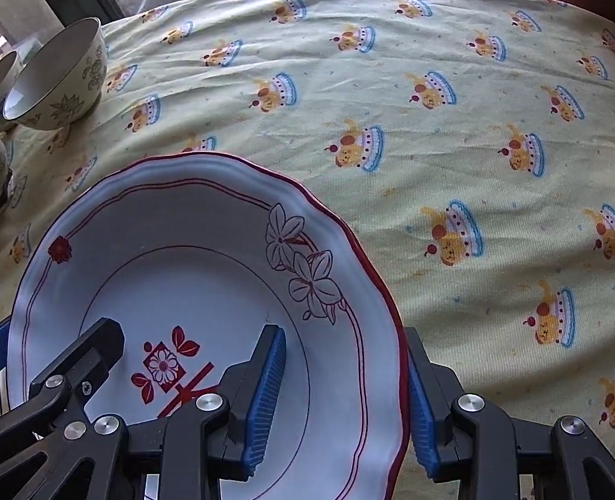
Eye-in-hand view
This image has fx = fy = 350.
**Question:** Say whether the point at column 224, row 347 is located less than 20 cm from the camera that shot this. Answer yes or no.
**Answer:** Yes.

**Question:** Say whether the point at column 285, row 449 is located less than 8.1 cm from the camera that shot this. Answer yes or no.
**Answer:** No.

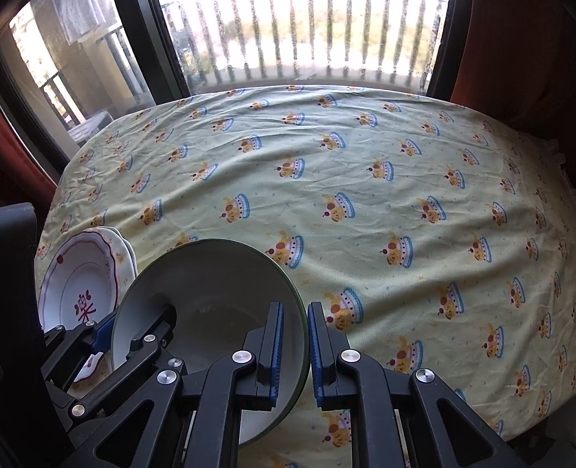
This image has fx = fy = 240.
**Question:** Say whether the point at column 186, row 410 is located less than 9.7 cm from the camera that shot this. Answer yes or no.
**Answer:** Yes.

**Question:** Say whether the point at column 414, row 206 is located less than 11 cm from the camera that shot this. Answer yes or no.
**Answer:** No.

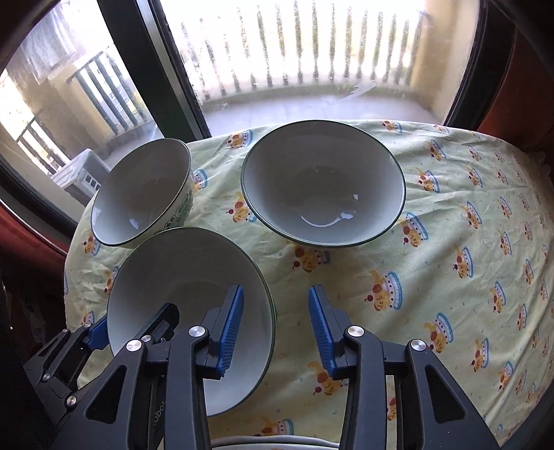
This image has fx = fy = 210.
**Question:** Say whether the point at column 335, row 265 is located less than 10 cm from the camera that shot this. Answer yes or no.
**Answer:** No.

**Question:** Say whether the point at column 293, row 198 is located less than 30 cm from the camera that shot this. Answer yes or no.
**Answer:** Yes.

